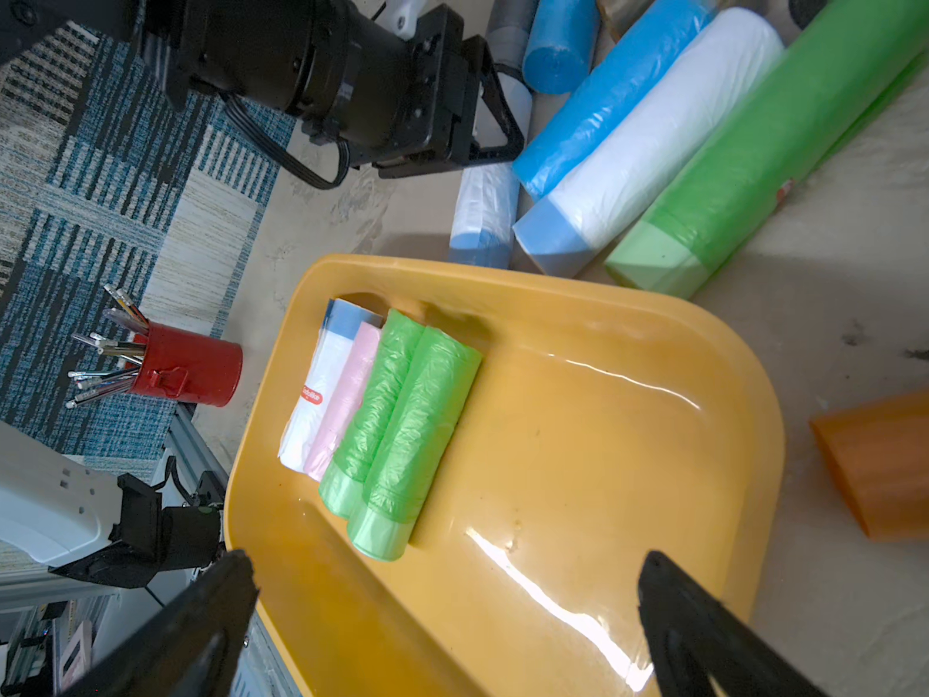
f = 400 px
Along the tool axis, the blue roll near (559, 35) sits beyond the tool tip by 11 inches.
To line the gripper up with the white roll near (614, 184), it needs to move 4 inches right.
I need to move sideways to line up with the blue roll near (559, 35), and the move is 3 inches right.
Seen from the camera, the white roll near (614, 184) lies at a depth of 9 inches.
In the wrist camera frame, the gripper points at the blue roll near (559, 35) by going up.
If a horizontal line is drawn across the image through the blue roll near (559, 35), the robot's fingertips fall below it.
